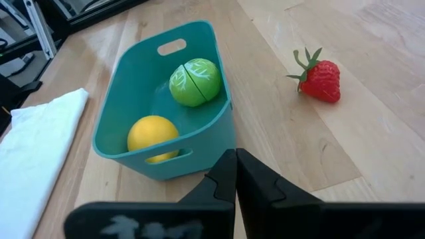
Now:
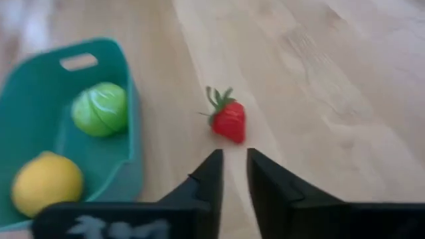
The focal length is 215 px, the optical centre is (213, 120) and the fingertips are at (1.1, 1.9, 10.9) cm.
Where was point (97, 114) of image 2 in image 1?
[193, 80]
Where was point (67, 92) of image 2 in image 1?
[160, 74]
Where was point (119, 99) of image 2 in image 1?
[212, 68]
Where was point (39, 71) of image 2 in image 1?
[140, 56]
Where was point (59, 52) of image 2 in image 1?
[157, 37]
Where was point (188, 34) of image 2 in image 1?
[259, 23]
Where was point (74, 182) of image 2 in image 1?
[173, 133]
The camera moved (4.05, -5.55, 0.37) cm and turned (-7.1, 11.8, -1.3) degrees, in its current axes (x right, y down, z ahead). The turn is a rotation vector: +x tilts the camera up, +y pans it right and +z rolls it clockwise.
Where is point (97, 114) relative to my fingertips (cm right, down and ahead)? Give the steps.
Same point in image 1: (193, 80)
Lens distortion: small
With the camera's turn undone = (193, 80) rotated by (7.1, -11.8, 1.3) degrees = (147, 48)
Shift in y = 48 - 114 = -66 px
Pixels from centre = 48 - 120 = -72 px
Depth = (focal length × move down - pixels from centre × move ahead) / shift = (215 × (-5.55) - (-72) × 0.37) / (-66) = (-1193.25 - (-26.64)) / (-66) = -1166.61 / (-66) = 17.7 cm
Right of the camera = (x - centre x) × depth / focal length = (97 - 213) × 17.7 / 215 = -9.5 cm
Down from the camera = (y - centre y) × depth / focal length = (114 - 120) × 17.7 / 215 = -0.5 cm
Offset = (right, down, depth) - fingertips = (-9.5, -0.5, 17.7) - (1.1, 1.9, 10.9) = (-10.6, -2.4, 6.8) cm
Between the fingers? no
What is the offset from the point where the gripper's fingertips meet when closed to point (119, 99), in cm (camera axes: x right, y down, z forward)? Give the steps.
Same point in image 1: (212, 68)
Lens distortion: small
With the camera's turn undone = (212, 68) rotated by (7.1, -11.8, 1.3) degrees = (168, 37)
Shift in y = 37 - 99 = -62 px
Pixels from centre = 37 - 120 = -83 px
Depth = (focal length × move down - pixels from centre × move ahead) / shift = (215 × (-5.55) - (-83) × 0.37) / (-62) = (-1193.25 - (-30.71)) / (-62) = -1162.54 / (-62) = 18.8 cm
Right of the camera = (x - centre x) × depth / focal length = (119 - 213) × 18.8 / 215 = -8.2 cm
Down from the camera = (y - centre y) × depth / focal length = (99 - 120) × 18.8 / 215 = -1.8 cm
Offset = (right, down, depth) - fingertips = (-8.2, -1.8, 18.8) - (1.1, 1.9, 10.9) = (-9.3, -3.7, 7.9) cm
Between the fingers? no
